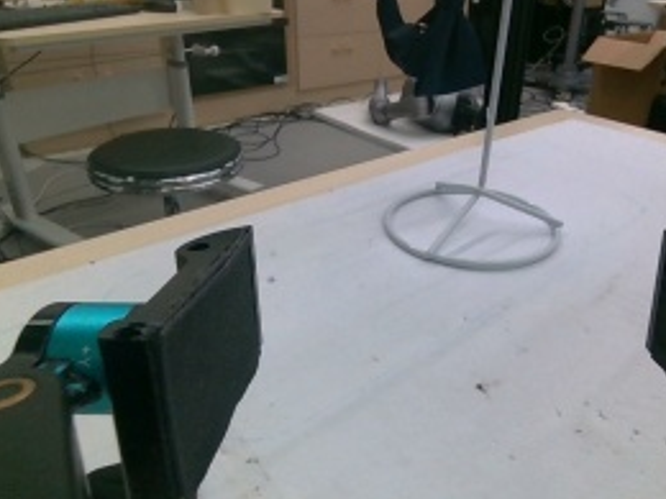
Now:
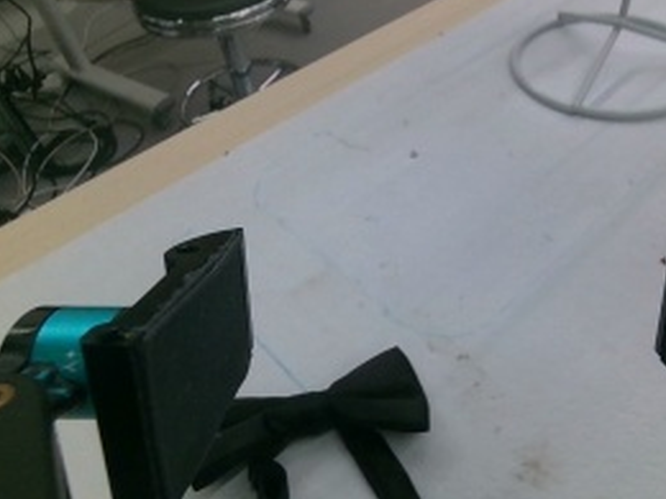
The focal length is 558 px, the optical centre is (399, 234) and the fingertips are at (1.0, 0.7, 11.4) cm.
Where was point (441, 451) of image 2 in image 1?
out of view
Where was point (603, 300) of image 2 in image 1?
[412, 418]
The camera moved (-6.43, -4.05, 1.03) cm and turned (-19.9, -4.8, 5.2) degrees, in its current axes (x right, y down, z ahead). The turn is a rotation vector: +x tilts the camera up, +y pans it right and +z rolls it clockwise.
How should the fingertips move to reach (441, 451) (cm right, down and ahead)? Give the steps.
In image 1: out of view, so can't triangulate
Estimated depth ≈ 22.1 cm
Right of the camera = (x - centre x) × depth / focal length = (441 - 399) × 22.1 / 558 = 1.7 cm
Down from the camera = (y - centre y) × depth / focal length = (451 - 234) × 22.1 / 558 = 8.6 cm
Offset = (right, down, depth) - fingertips = (1.7, 8.6, 22.1) - (1.0, 0.7, 11.4) = (0.7, 7.9, 10.7) cm
Between the fingers? no
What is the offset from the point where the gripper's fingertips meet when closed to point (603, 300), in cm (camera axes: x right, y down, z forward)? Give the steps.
In image 1: (412, 418)
Lens distortion: small
Corrected for the turn = (412, 418) rotated by (19.9, 4.8, -5.2) degrees = (465, 215)
Disparity in x = 465 - 603 = -138 px
Pixels from centre = 465 - 399 = 66 px
Depth = (focal length × move right - pixels from centre × move ahead) / disparity = (558 × (-6.43) - 66 × 1.03) / (-138) = (-3587.94 - 67.98) / (-138) = -3655.92 / (-138) = 26.5 cm
Right of the camera = (x - centre x) × depth / focal length = (603 - 399) × 26.5 / 558 = 9.7 cm
Down from the camera = (y - centre y) × depth / focal length = (300 - 234) × 26.5 / 558 = 3.1 cm
Offset = (right, down, depth) - fingertips = (9.7, 3.1, 26.5) - (1.0, 0.7, 11.4) = (8.7, 2.4, 15.1) cm
Between the fingers? no
